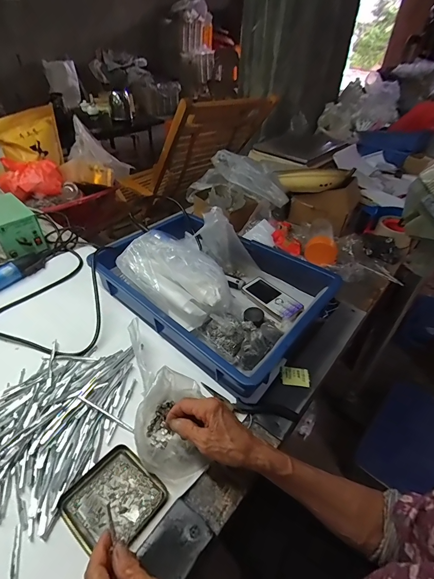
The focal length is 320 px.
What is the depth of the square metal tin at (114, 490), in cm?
37.8
